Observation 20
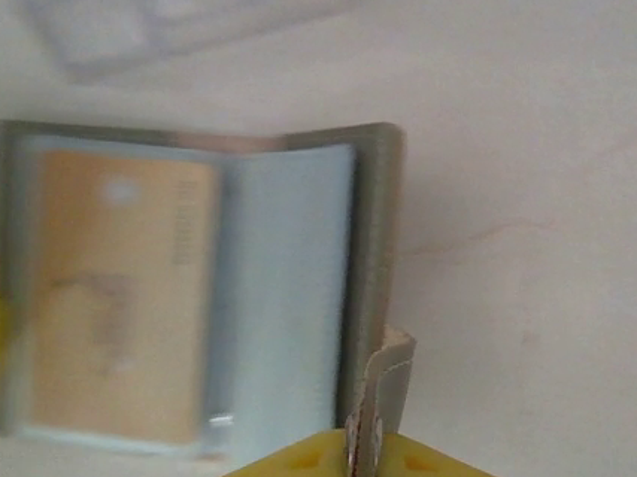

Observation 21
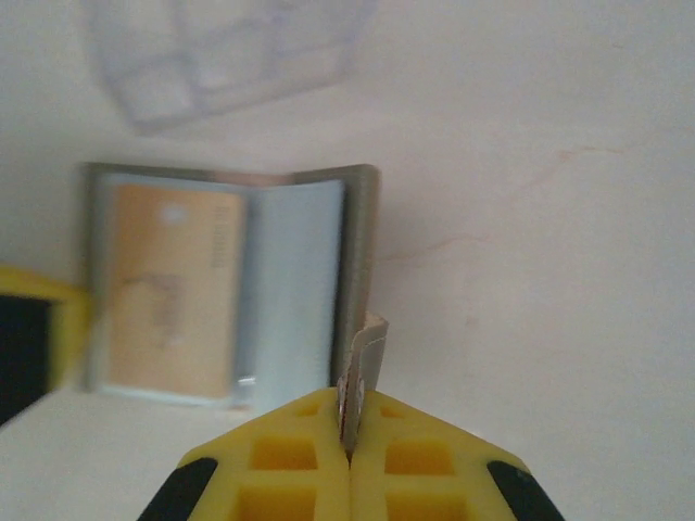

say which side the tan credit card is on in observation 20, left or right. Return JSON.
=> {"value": "left"}
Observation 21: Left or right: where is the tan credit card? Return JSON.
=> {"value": "left"}
